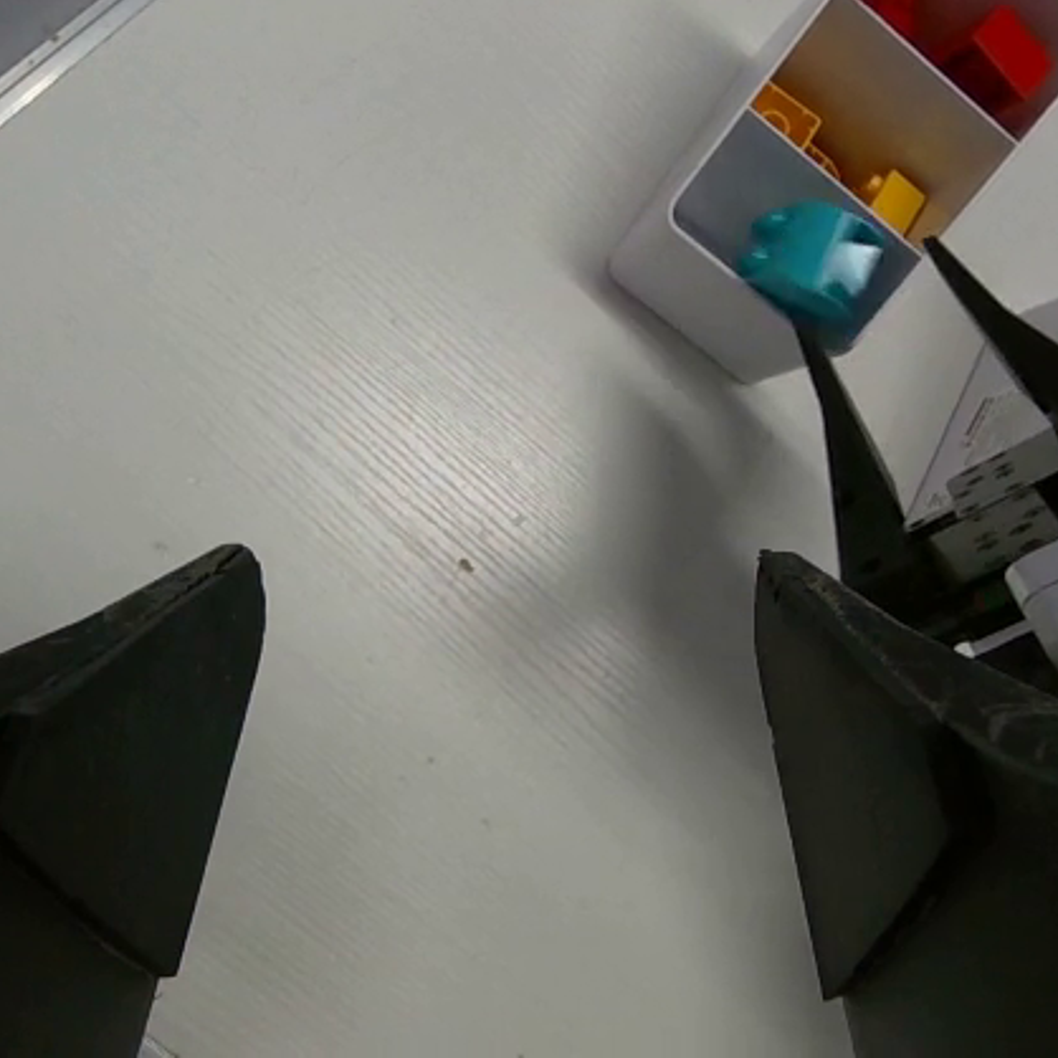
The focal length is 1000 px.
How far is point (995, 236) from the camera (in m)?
0.517
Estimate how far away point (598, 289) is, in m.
0.447
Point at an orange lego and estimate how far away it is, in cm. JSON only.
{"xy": [780, 110], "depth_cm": 41.4}
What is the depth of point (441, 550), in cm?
41.2
